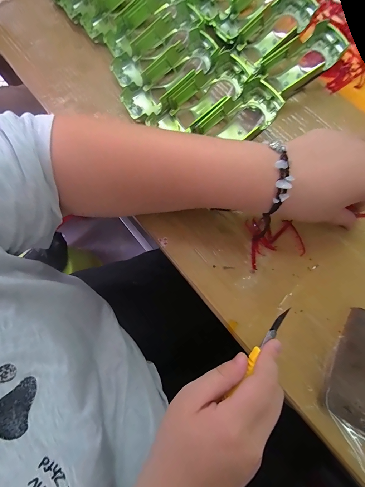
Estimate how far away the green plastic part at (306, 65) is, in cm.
30.1
